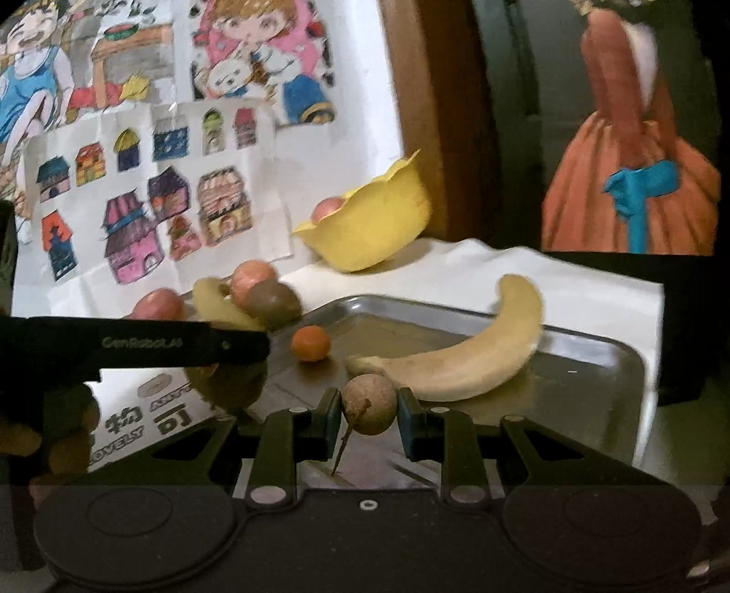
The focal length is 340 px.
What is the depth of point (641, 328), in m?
0.248
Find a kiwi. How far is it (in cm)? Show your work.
Position in the image: (272, 303)
Edges: (260, 319), (291, 288)
Apparent span = √((291 − 260)² + (319 − 288)²) = 44 px
Real span ≈ 4.4 cm
Distance from the camera = focal length × real span / apparent span = 340 × 4.4 / 44 = 34.0 cm
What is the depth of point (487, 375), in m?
0.197
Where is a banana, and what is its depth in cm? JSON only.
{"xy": [467, 369], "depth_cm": 19.9}
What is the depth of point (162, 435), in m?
0.213
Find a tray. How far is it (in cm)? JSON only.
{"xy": [581, 386], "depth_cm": 19.3}
